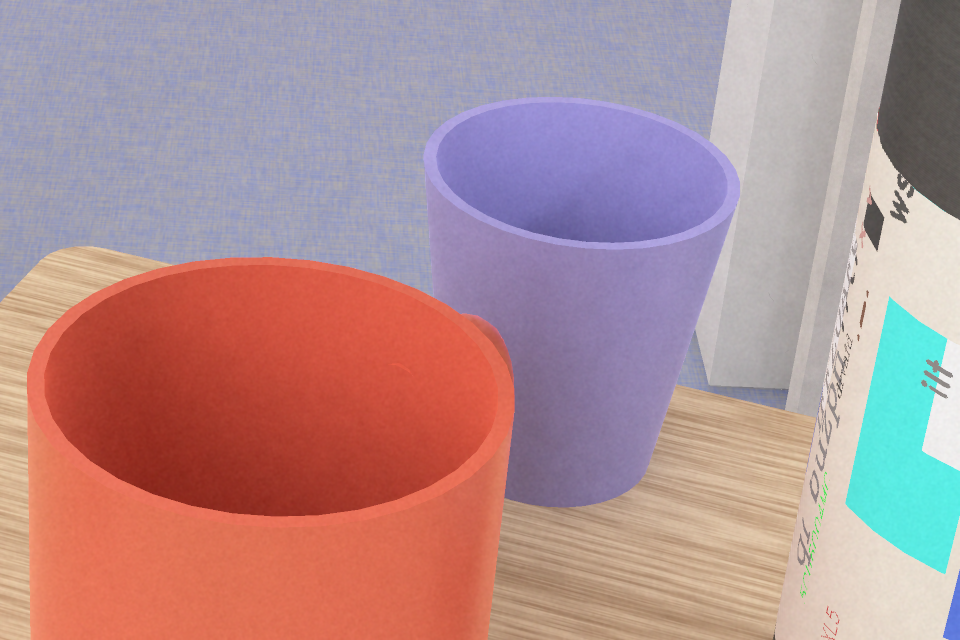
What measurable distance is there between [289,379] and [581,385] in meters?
0.099

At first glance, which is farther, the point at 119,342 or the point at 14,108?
the point at 14,108

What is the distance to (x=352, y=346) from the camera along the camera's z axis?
0.462 meters

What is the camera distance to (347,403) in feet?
1.541

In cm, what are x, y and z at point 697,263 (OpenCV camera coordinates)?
(5.0, -1.3, 53.8)

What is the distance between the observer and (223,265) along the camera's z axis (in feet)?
1.488

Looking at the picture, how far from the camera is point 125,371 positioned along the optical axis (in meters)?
0.453

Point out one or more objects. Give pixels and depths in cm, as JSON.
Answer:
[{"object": "mug", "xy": [266, 437], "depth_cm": 47.7}]

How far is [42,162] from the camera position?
2.536 meters

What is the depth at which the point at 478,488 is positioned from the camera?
0.406 m

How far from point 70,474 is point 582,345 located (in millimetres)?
172

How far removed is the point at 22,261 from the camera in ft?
7.738

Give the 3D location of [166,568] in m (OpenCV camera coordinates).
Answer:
(-0.052, 0.041, 0.392)

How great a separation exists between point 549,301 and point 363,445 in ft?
0.250

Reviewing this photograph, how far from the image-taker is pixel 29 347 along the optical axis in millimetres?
611

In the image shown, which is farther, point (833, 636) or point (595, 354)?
point (595, 354)

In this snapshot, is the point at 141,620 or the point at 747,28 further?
the point at 747,28

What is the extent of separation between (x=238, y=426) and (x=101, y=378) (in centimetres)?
3.7
